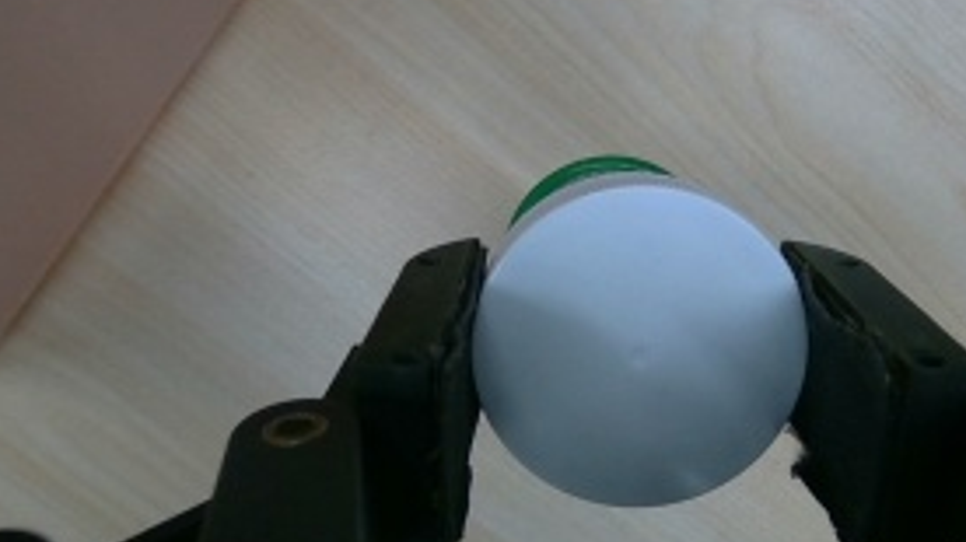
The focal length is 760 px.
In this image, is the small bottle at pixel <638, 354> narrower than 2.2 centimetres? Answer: no
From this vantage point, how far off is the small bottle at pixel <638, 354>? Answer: approximately 8.8 centimetres
